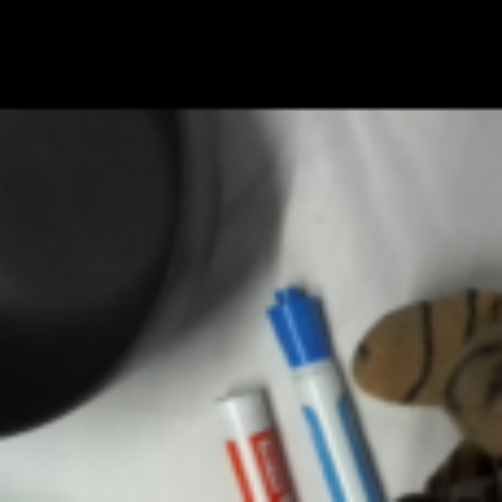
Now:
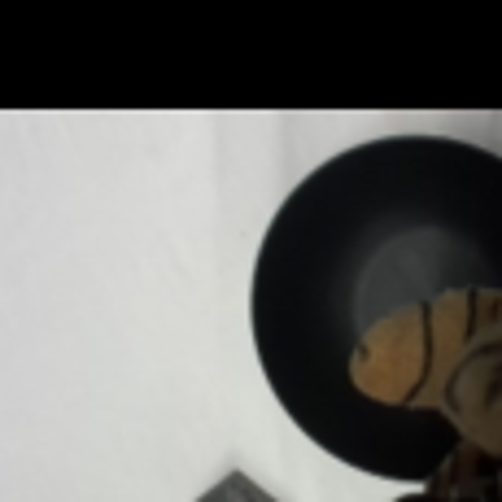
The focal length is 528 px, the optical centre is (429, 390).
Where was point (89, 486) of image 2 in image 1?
out of view
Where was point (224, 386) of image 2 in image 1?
out of view
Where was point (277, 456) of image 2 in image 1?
out of view
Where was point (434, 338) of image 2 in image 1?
moved
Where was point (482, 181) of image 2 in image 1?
out of view
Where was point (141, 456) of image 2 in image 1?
out of view
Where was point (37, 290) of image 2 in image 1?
out of view
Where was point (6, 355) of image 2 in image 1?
out of view
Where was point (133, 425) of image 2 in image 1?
out of view
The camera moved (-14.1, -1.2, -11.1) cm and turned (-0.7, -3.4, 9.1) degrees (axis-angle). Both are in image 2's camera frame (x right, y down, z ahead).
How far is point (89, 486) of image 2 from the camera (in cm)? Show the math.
Match in image 1: out of view, so can't triangulate
Depth by eye ≈ 38.1 cm
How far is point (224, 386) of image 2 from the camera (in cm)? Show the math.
Match in image 1: out of view, so can't triangulate
Depth by eye ≈ 35.2 cm
